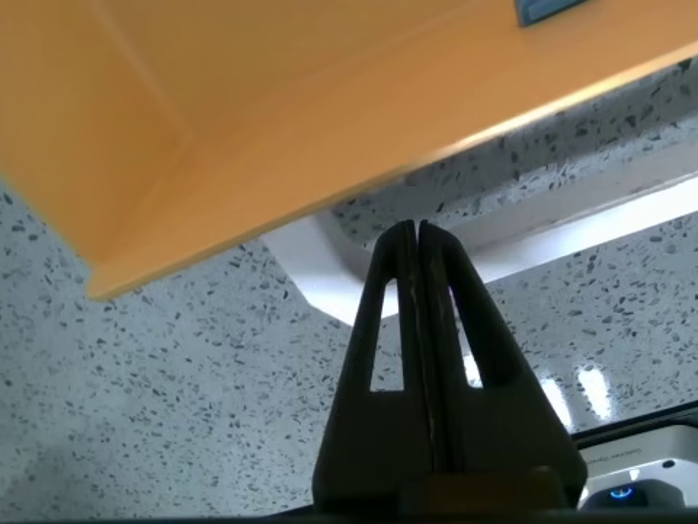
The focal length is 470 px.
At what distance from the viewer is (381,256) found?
0.357 feet

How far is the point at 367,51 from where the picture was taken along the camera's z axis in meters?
0.120

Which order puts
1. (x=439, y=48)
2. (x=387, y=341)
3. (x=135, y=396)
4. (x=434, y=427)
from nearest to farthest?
(x=434, y=427) < (x=439, y=48) < (x=387, y=341) < (x=135, y=396)

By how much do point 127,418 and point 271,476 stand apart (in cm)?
7.5

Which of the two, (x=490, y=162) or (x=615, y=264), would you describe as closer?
(x=490, y=162)

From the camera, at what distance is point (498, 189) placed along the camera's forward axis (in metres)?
0.142

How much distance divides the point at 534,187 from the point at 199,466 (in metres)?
0.200

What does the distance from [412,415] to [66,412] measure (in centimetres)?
19.3

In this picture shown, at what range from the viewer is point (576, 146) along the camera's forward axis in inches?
5.25

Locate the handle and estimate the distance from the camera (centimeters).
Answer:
[313,270], 13.5 centimeters

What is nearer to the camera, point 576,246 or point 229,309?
point 576,246

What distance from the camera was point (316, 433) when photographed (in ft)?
0.710

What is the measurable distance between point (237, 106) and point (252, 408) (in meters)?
0.133

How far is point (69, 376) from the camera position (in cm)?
19.6

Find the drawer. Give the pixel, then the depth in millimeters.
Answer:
(210, 88), 122 millimeters

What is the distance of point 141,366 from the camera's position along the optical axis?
0.192 m

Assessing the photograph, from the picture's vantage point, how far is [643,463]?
28.4 centimetres

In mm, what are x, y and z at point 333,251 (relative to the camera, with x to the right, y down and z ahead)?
(-4, -3, 135)

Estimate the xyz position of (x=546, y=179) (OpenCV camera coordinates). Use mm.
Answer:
(60, -25, 140)
